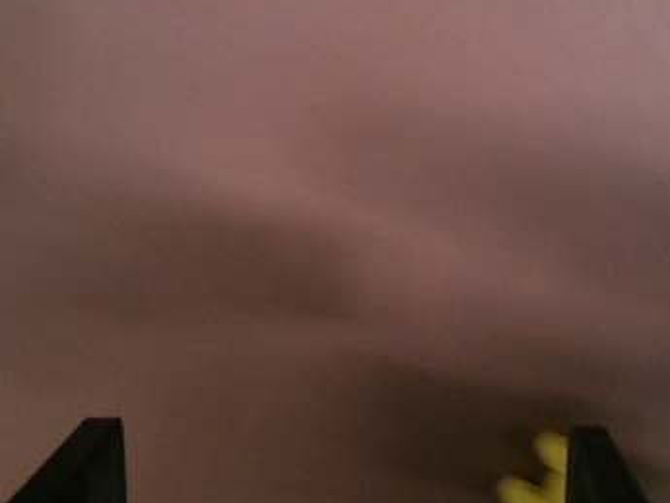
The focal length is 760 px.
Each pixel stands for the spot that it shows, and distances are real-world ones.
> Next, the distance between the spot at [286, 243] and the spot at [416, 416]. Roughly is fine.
7 cm
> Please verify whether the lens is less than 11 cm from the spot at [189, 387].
nope
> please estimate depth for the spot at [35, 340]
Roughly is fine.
24 cm
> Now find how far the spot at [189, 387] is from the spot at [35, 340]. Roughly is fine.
5 cm
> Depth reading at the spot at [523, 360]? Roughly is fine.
24 cm
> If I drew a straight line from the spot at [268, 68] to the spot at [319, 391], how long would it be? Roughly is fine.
10 cm
